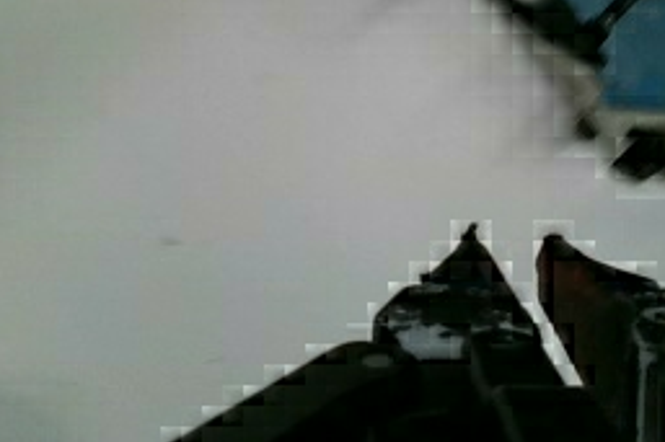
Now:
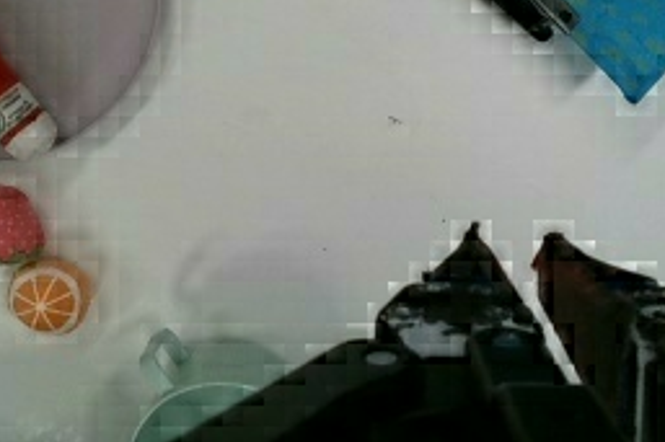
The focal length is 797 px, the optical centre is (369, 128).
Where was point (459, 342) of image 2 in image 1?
on the gripper
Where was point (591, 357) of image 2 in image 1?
on the gripper
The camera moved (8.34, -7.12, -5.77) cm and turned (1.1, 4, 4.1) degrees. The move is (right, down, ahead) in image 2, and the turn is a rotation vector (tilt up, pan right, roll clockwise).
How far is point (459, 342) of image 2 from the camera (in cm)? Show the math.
In image 1: it moves with the camera, so can't triangulate
Depth ≈ 11.5 cm
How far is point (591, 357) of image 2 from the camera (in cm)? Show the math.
In image 1: it moves with the camera, so can't triangulate
Depth ≈ 13.3 cm
